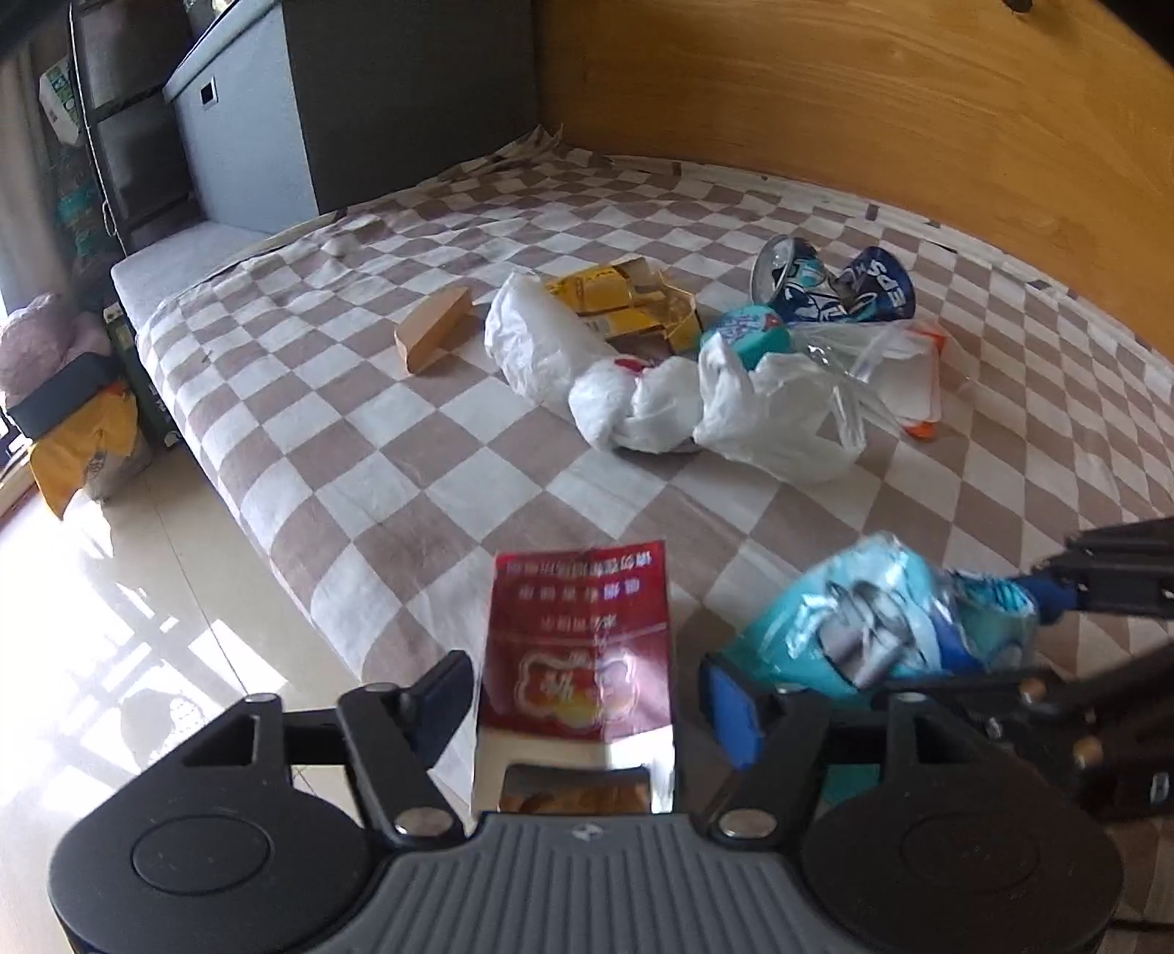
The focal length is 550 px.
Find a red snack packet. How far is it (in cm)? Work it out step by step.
Position in the image: (577, 677)
Edges: (482, 681), (670, 676)
Span in pixels = √((670 - 482)² + (681 - 676)²) = 188 px
Actual span ≈ 4.7 cm
Distance from the camera = focal length · actual span / span in pixels = 550 · 4.7 / 188 = 13.8 cm
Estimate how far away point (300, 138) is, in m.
0.412
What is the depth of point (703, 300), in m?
0.344
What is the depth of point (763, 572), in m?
0.197
